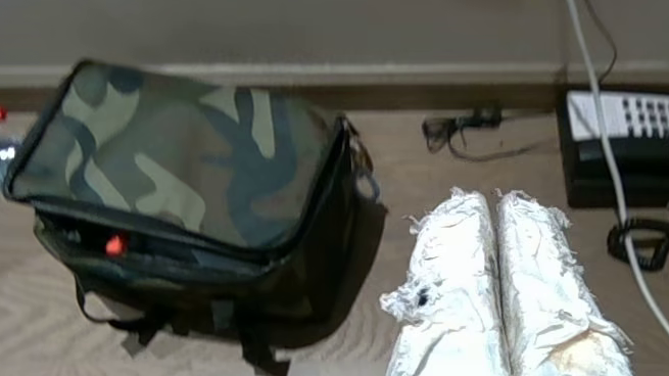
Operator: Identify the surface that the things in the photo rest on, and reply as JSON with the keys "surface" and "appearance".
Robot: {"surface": "floor", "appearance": "light brown wood grain"}
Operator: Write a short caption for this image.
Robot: Camouflage bag beside a corded phone
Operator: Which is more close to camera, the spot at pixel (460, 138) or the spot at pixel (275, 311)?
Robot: The spot at pixel (275, 311)
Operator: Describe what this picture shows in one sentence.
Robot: A camouflage-patterned bag with its top partly open sits near a wall, with two ragged white-wrapped gripper fingers at the bottom of the view and a corded phone and cables on the right.
